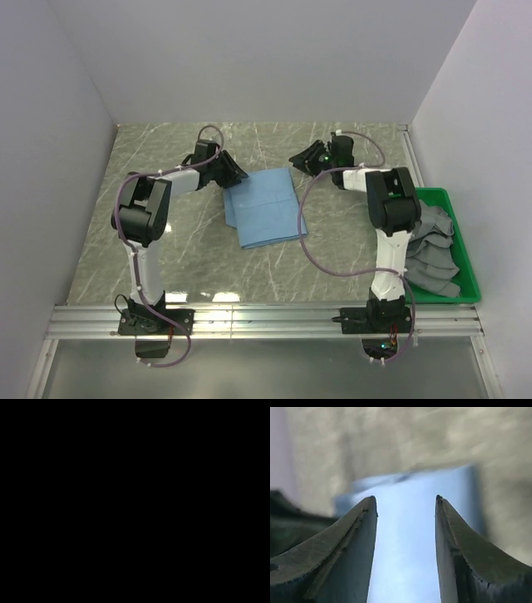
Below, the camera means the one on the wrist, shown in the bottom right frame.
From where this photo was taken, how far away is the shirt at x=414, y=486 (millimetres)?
around 214 millimeters

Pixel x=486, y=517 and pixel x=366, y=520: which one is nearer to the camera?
pixel x=366, y=520

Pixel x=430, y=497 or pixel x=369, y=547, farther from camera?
pixel x=430, y=497

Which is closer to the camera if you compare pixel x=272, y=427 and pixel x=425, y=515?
pixel x=425, y=515

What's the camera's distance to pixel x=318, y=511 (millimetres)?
around 584 millimeters

